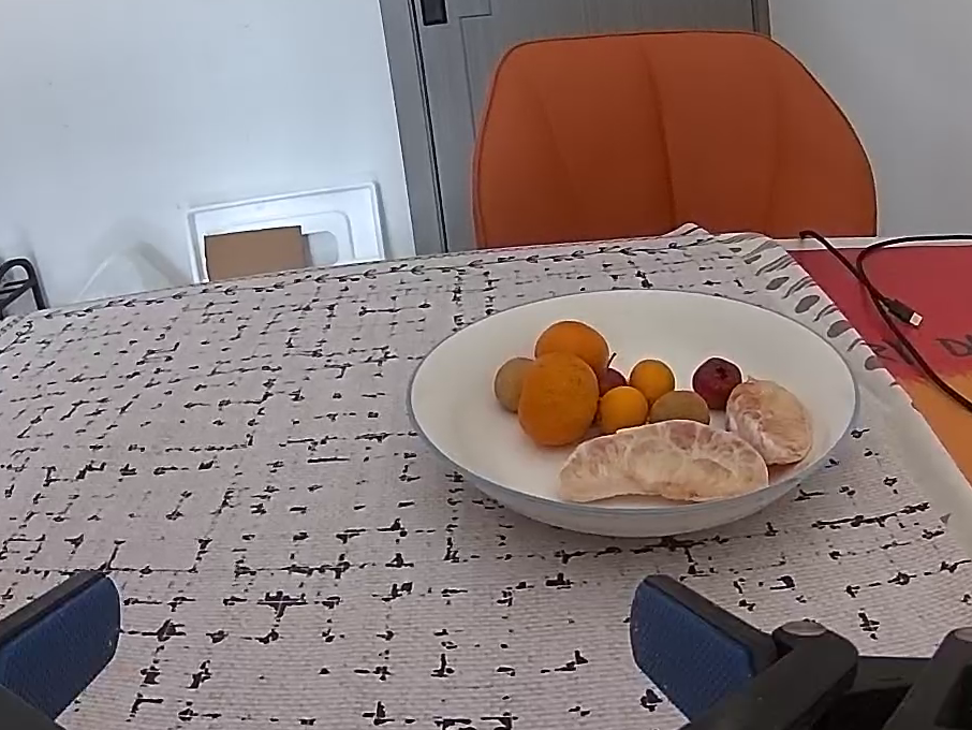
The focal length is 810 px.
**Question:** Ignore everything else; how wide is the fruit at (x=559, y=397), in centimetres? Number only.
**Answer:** 3.6

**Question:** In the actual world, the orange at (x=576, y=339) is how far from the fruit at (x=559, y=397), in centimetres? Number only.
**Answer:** 5.7

